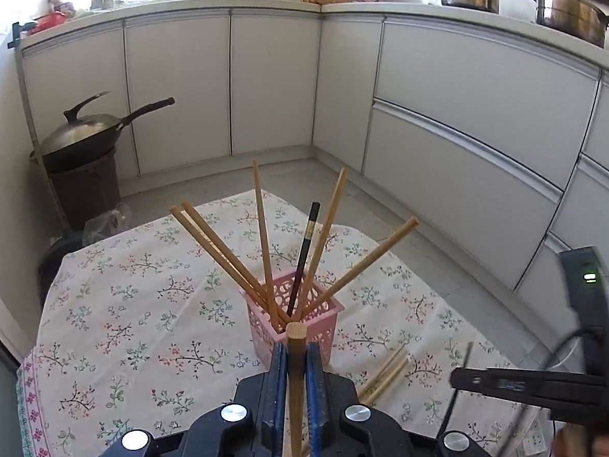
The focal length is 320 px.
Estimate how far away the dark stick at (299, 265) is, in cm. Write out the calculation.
True span ≈ 12.7 cm
Edge pixels: (288, 314), (316, 201)
Span in pixels = √((316 − 288)² + (314 − 201)²) = 116 px
Depth = focal length × true span ÷ span in pixels = 320 × 12.7 ÷ 116 = 35.0 cm
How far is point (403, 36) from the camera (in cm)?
75.0
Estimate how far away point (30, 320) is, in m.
0.594
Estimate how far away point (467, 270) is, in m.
0.909
